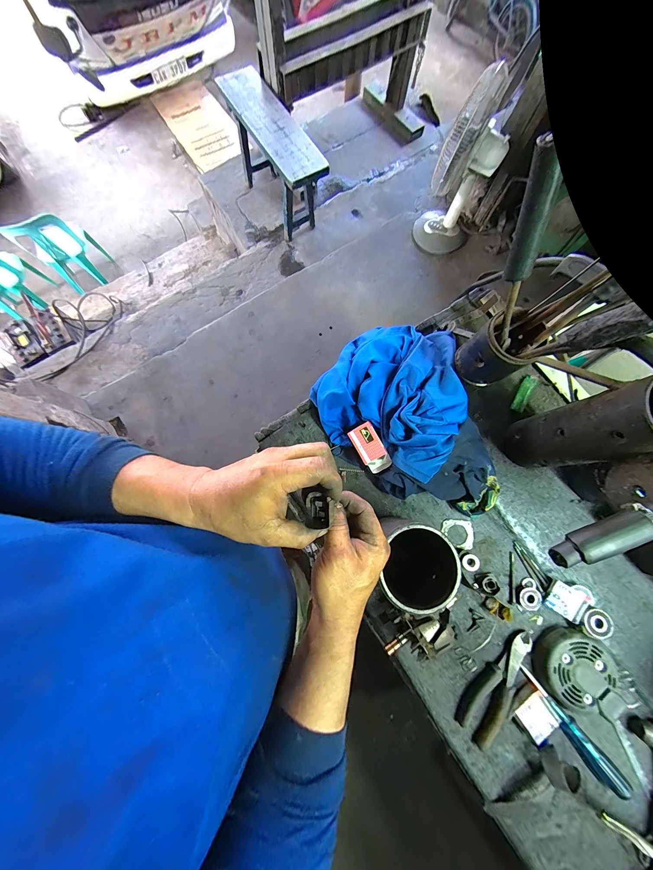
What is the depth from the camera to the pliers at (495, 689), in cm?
43.9
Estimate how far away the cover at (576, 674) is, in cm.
43.3
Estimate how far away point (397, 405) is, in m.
0.447
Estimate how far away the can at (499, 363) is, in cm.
41.2
